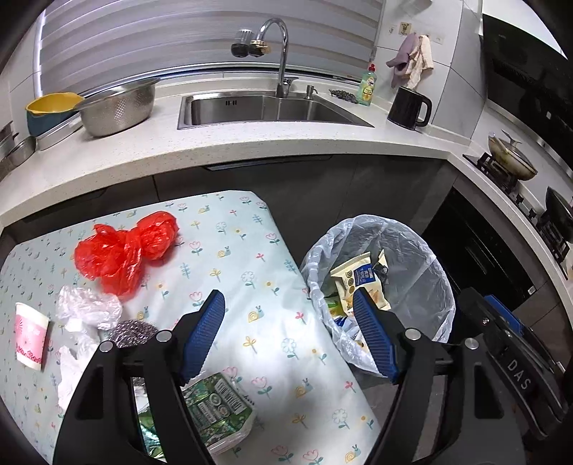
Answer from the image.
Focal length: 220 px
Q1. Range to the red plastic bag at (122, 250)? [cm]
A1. 19.6

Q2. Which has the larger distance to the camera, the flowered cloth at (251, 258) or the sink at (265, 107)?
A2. sink

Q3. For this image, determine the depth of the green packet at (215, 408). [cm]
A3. 13.7

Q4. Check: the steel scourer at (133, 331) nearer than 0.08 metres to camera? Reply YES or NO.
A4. NO

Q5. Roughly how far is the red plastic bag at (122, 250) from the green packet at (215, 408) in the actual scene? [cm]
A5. 18.8

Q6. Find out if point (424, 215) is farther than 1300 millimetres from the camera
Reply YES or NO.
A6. NO

